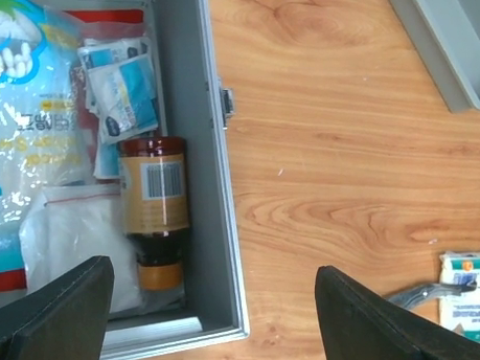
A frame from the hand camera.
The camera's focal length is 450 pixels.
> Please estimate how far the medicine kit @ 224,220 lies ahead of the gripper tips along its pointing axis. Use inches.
2.7 in
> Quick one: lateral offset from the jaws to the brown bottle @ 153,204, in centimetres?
left 3.9 cm
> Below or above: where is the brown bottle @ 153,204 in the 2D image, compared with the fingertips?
above
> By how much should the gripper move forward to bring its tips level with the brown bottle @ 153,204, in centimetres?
10.3 cm
